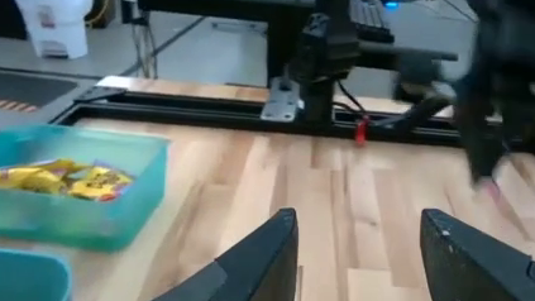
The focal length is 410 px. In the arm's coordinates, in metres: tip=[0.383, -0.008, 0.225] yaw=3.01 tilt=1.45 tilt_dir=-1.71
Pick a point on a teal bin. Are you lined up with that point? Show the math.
Teal bin: pixel (18, 214)
Spot straight below the gripper: below the image
Offset right in the image ≈ -0.282 m
Offset up in the image ≈ 0.224 m
Image right, in the arm's axes = (cos(yaw), sin(yaw)) = (cos(3.01), sin(3.01)) = (-0.991, 0.131)
Image up, in the arm's axes = (-sin(yaw), cos(yaw)) = (-0.131, -0.991)
Move = offset right × image right + offset up × image up = -0.282 × (-0.991, 0.131) + 0.224 × (-0.131, -0.991) = (0.250, -0.259) m
New position = tip + move = (0.383, -0.008) + (0.250, -0.259) = (0.633, -0.267) m
Length of the move = √(0.250² + (-0.259)²) = 0.360 m
Lined up (within 0.02 m)? 0.360 ≥ 0.02, so no
